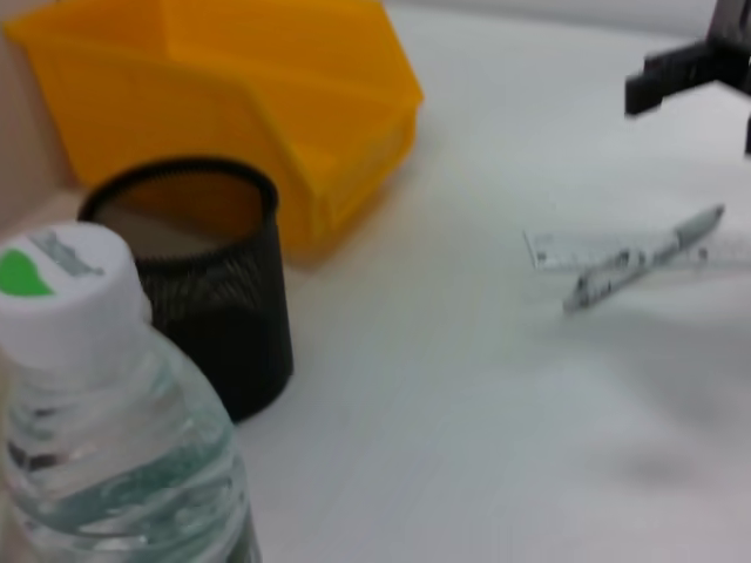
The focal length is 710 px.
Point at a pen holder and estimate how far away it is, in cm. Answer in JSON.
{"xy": [224, 305], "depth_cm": 29.6}
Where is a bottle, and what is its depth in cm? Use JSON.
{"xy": [106, 446], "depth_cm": 17.6}
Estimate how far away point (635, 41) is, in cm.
69.0
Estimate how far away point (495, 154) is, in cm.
53.1
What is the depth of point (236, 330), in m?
0.307
